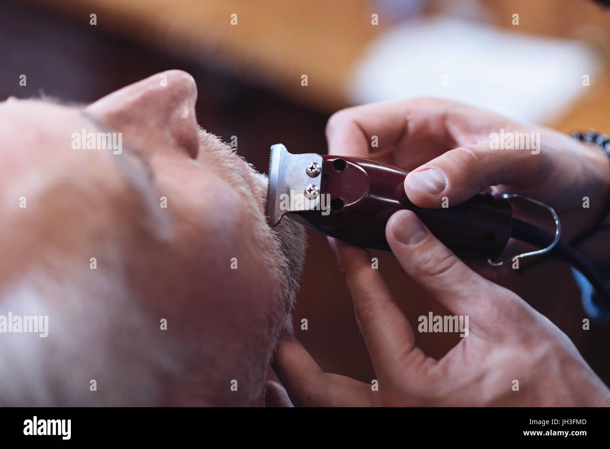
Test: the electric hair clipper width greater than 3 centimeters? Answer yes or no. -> yes
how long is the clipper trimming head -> around 3.9 centimeters
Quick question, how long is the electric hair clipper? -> around 12.5 centimeters
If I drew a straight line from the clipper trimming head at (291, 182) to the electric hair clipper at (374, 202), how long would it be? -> around 4.3 centimeters
